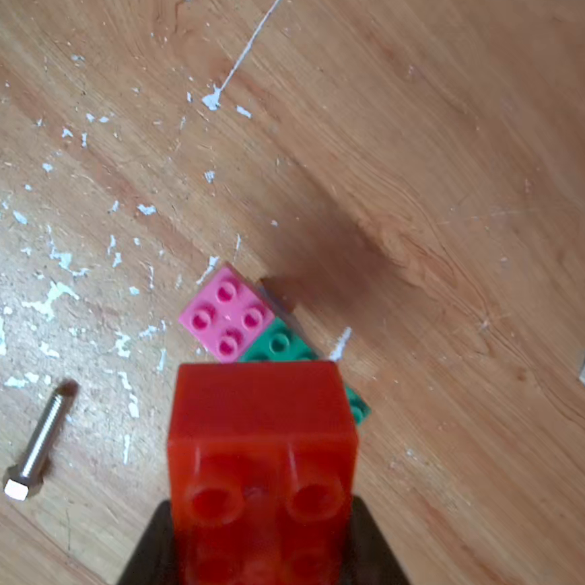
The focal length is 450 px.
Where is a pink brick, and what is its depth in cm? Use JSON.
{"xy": [227, 316], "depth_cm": 20.3}
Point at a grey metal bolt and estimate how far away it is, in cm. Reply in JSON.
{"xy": [25, 472], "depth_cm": 28.7}
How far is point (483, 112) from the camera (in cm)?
30.0
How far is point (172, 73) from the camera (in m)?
0.280
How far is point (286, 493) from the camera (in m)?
0.074
